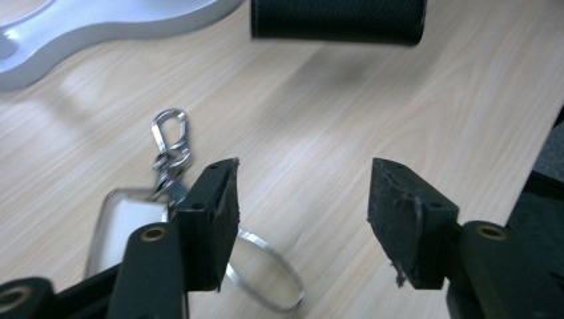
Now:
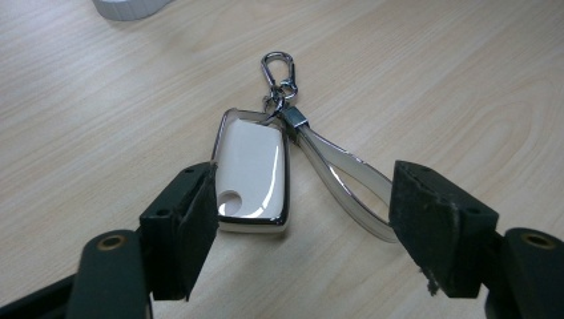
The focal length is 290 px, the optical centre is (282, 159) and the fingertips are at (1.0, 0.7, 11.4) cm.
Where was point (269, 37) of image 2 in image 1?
[164, 91]
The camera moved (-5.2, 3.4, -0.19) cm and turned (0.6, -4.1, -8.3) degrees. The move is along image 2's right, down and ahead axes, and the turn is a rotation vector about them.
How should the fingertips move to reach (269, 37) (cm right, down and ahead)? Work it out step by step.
In image 1: (164, 91)
Lens distortion: small
Without the rotation = (164, 91) rotated by (-0.6, 4.1, 8.3) degrees = (198, 81)
Parallax in x = 198 - 269 = -71 px
Pixels from centre = 198 - 282 = -84 px
Depth = (focal length · move right - pixels from centre · move ahead) / parallax = (290 · (-5.2) - (-84) · (-0.19)) / (-71) = (-1508 - 15.96) / (-71) = -1523.96 / (-71) = 21.5 cm
Right of the camera = (x - centre x) · depth / focal length = (269 - 282) · 21.5 / 290 = -1.0 cm
Down from the camera = (y - centre y) · depth / focal length = (37 - 159) · 21.5 / 290 = -9.0 cm
From the fingertips = (right, down, depth) - fingertips = (-1.0, -9.0, 21.5) - (1.0, 0.7, 11.4) = (-2.0, -9.7, 10.1) cm
Between the fingers? no
